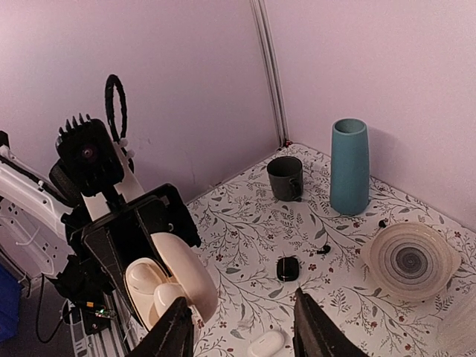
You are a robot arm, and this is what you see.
After img = np.fliplr(img), which side of the teal vase is the earbud at 167,291 on, right or left? Return JSON.
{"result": "right"}
Is the right half of the image free of the teal vase? Return JSON.
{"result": "no"}
If depth is the z coordinate along the optical axis, pointing away from the lens, is the depth of the earbud at 167,291 lower than that of the teal vase? Return JSON.
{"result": "yes"}
